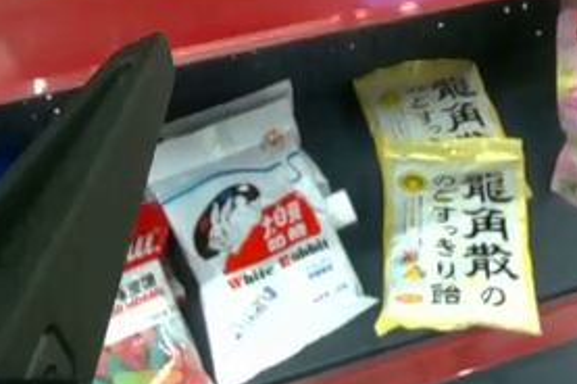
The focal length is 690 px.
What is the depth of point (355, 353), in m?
0.552
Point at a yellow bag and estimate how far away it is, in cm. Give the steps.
Location: (457, 203)
Endpoints: (385, 237), (528, 235)
Span in the image = √((528 − 385)² + (237 − 235)²) = 143 px
Actual span ≈ 12.5 cm
Depth = focal length × actual span / span in the image = 690 × 12.5 / 143 = 60.3 cm
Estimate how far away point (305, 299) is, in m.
0.557
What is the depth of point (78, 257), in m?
0.086
